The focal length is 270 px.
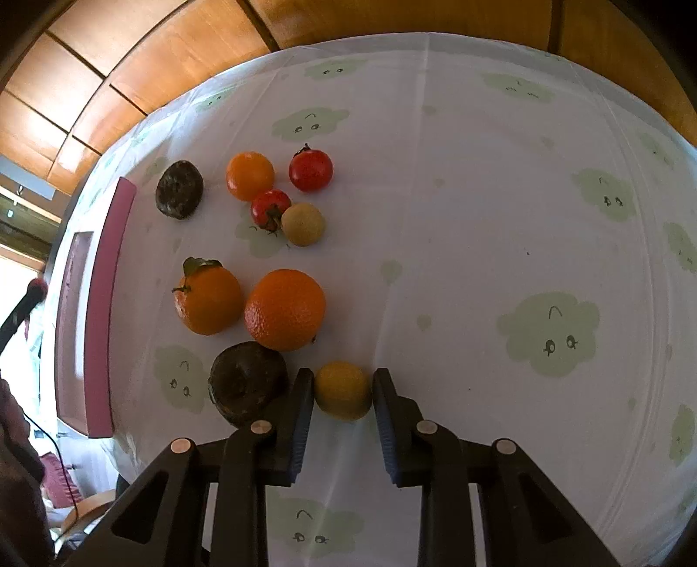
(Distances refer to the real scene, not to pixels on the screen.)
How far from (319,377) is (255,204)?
10.8cm

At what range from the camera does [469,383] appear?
116 mm

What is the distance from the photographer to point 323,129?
17.5 cm

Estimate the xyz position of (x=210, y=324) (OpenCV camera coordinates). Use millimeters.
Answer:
(-74, 11, 137)

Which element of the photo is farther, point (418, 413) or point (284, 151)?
point (284, 151)

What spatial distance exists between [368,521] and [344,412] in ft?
0.229

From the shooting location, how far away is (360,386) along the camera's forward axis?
0.383 feet

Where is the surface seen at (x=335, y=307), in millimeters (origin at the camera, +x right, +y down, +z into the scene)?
(-4, 2, 143)

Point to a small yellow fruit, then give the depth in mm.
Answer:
[343, 389], 115 mm

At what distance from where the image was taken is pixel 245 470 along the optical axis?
0.058 meters

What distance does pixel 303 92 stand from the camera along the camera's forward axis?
19.6 centimetres

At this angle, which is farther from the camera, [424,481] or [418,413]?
[418,413]

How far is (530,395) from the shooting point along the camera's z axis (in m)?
0.104

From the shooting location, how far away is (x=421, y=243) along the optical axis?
0.137m

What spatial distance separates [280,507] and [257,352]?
0.096 meters

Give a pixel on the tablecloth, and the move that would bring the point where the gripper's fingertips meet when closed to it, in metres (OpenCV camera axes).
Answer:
(479, 218), offset (0.076, -0.085, 0.002)

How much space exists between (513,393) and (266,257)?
0.161 meters

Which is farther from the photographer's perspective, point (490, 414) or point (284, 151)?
point (284, 151)

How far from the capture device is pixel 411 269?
13.6 cm

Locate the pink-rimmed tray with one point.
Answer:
[103, 305]
